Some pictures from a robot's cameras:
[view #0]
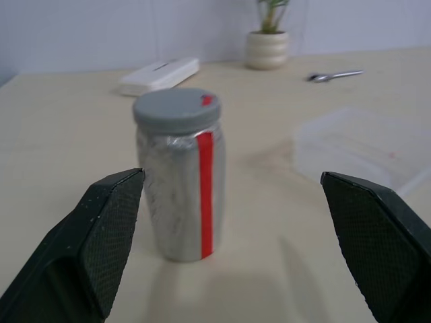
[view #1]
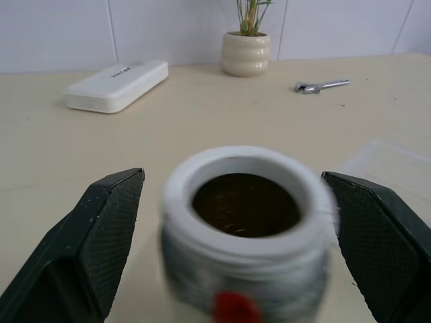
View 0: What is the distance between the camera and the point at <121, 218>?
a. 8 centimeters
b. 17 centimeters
a
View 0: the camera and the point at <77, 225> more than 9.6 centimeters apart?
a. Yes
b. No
b
